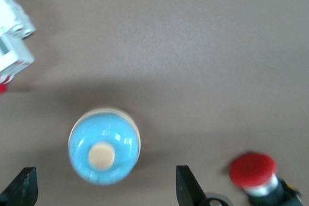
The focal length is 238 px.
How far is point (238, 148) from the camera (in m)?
0.217
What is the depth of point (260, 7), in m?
0.211
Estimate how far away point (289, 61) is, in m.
0.213
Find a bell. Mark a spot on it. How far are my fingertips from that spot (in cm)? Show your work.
Where the fingertips would meet: at (106, 170), depth ≈ 16.4 cm
Bell: at (103, 146), depth ≈ 18.4 cm
Ahead = object depth - fingertip depth = 18.4 - 16.4 = 2.0 cm
Right of the fingertips ≈ -0.3 cm
Down from the fingertips ≈ -1.1 cm
Total distance = √(ahead² + right² + down²) = √(2.0² + (-0.3)² + (-1.1)²) = 2.3 cm
